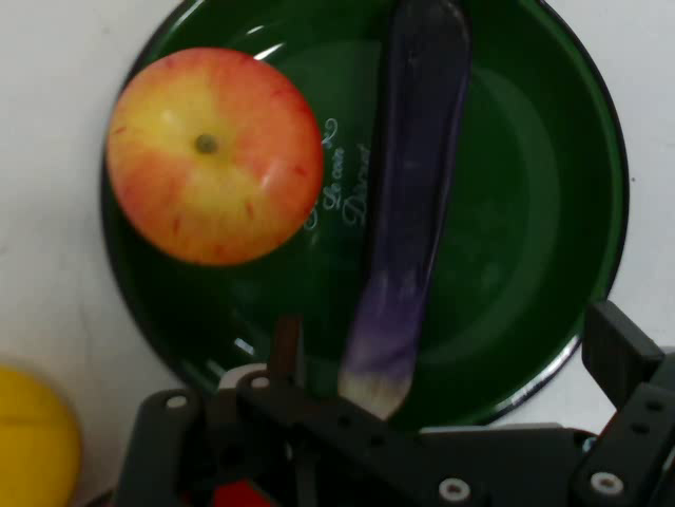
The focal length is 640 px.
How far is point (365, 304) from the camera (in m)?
0.263
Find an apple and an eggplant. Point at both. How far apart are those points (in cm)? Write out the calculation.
Apple: at (213, 155), depth ~ 24.0 cm
Eggplant: at (406, 212), depth ~ 26.6 cm
Offset in the image plane ~ 7.8 cm
Depth offset = 26.6 - 24.0 = 2.6 cm
Total distance = sqrt(offset in the image plane**2 + depth offset**2) = sqrt(7.8**2 + 2.6**2) = 8.2 cm
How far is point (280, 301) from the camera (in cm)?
29.9
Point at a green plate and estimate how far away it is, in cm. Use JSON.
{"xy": [528, 264], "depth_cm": 29.5}
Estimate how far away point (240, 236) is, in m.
0.246
